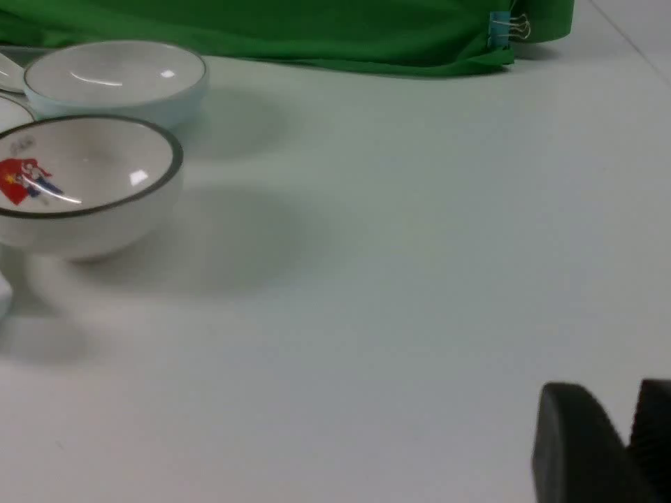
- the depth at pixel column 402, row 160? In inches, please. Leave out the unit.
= 18.8
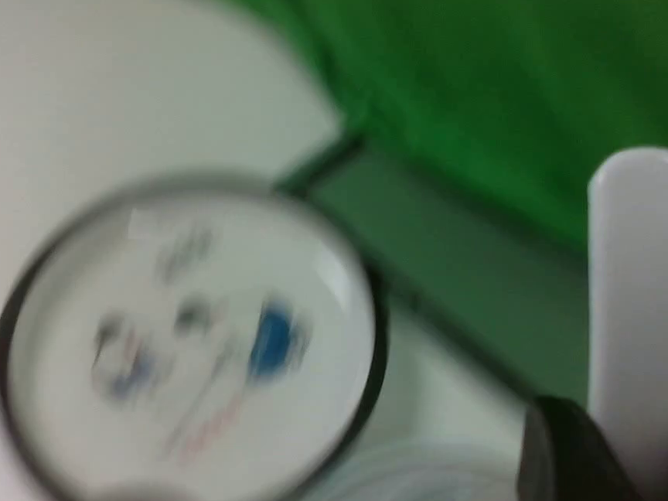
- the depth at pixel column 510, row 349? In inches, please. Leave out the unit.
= 13.5
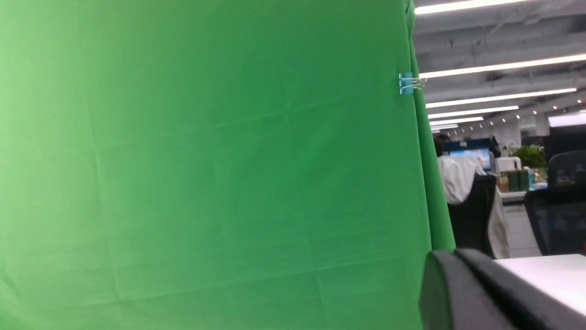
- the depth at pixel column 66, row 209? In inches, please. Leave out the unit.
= 26.6
